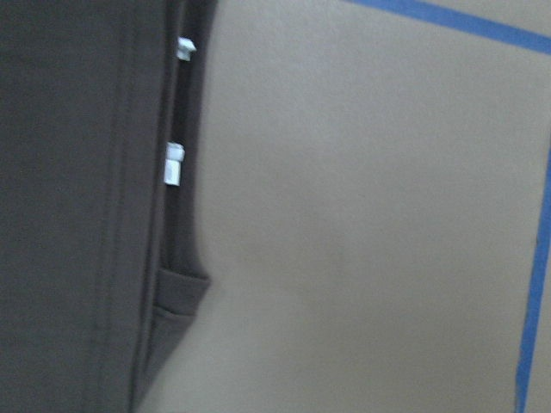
Estimate how far the spot at (x=116, y=236) lies from the spot at (x=149, y=195) in the physical scene. Measure in centimetres. Answer: About 2.3 centimetres
depth from camera for the spot at (x=149, y=195)
Measure in centimetres. Answer: About 18.3 centimetres
In this picture, how far from the camera is the spot at (x=357, y=207)? Measure in centimetres. Answer: About 21.1 centimetres
How far back from the lens is the spot at (x=445, y=209)? Measure in centimetres. Answer: About 22.2 centimetres
Depth estimate for the spot at (x=116, y=236), please. Measure in centimetres. Answer: About 18.1 centimetres
What's the as-the-crow-flies distance from the spot at (x=357, y=207) to the spot at (x=133, y=111)? Measure in centimetres. Answer: About 12.1 centimetres
Where along the depth axis is the spot at (x=133, y=111), counting from the camera? Measure in centimetres. Answer: About 18.1 centimetres
How far is the spot at (x=28, y=279) located from the spot at (x=445, y=209)? Measure in centimetres. Answer: About 21.1 centimetres
